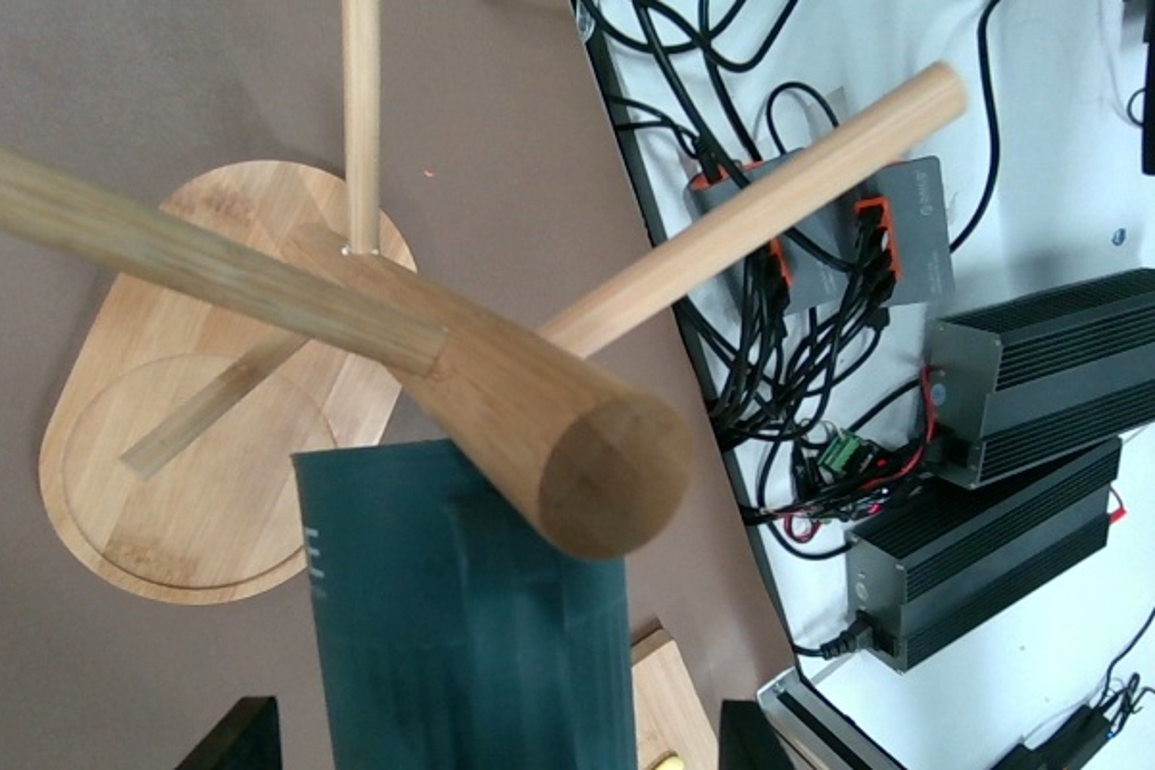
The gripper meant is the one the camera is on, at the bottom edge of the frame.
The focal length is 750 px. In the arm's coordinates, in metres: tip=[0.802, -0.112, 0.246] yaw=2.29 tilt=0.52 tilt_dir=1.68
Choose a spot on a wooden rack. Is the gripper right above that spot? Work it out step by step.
Wooden rack: pixel (504, 386)
Where the gripper would land: (499, 742)
Offset right in the picture: about -0.005 m
Offset up in the picture: about 0.088 m
Picture right, in the arm's axes = (cos(yaw), sin(yaw)) = (cos(2.29), sin(2.29)) = (-0.659, 0.752)
Picture up, in the arm's axes = (-sin(yaw), cos(yaw)) = (-0.752, -0.659)
Move = offset right * picture right + offset up * picture up = -0.005 * (-0.659, 0.752) + 0.088 * (-0.752, -0.659) = (-0.063, -0.062) m
Goal = tip + move = (0.802, -0.112) + (-0.063, -0.062) = (0.739, -0.174) m
Length of the move = sqrt((-0.063)^2 + (-0.062)^2) = 0.088 m
Lined up (within 0.02 m)? 0.088 >= 0.02, so no
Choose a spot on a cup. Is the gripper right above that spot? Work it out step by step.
Cup: pixel (473, 665)
Where the gripper would land: (499, 742)
Offset right in the picture: about -0.010 m
Offset up in the picture: about 0.035 m
Picture right, in the arm's axes = (cos(yaw), sin(yaw)) = (cos(2.29), sin(2.29)) = (-0.659, 0.752)
Picture up, in the arm's axes = (-sin(yaw), cos(yaw)) = (-0.752, -0.659)
Move = offset right * picture right + offset up * picture up = -0.010 * (-0.659, 0.752) + 0.035 * (-0.752, -0.659) = (-0.020, -0.031) m
Goal = tip + move = (0.802, -0.112) + (-0.020, -0.031) = (0.782, -0.143) m
Length of the move = sqrt((-0.020)^2 + (-0.031)^2) = 0.037 m
Lined up (within 0.02 m)? 0.037 >= 0.02, so no
